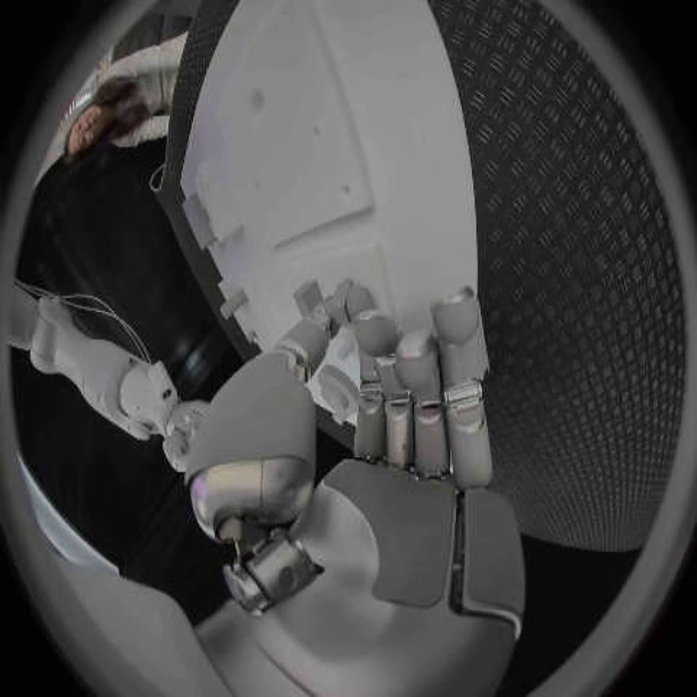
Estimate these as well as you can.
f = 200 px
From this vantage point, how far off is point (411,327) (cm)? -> 12.7
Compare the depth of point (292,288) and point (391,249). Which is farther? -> point (292,288)
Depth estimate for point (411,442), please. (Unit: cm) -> 9.3
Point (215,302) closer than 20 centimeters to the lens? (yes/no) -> no
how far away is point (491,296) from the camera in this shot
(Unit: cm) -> 8.9
